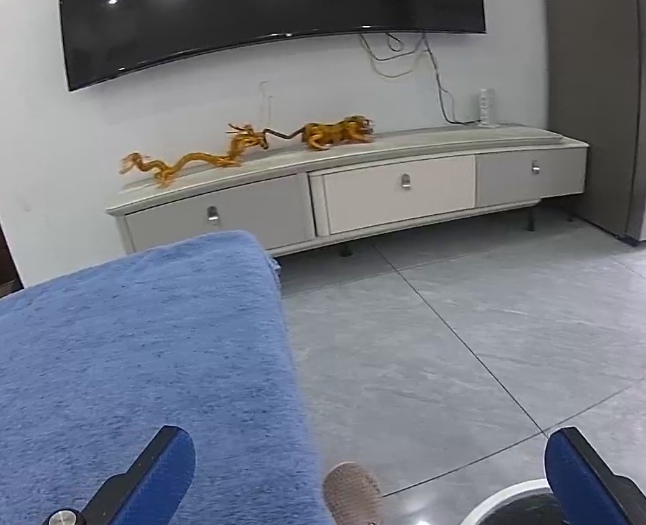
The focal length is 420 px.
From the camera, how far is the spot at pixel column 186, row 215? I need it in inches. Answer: 49.3 inches.
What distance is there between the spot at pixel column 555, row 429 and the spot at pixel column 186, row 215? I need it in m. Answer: 1.151 meters.
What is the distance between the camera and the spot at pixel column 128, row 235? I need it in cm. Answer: 122.7 centimeters.
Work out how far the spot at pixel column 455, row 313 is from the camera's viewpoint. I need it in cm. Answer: 115.7 centimeters.
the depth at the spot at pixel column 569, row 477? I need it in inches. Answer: 3.1 inches.
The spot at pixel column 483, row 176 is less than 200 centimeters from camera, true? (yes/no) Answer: Yes.
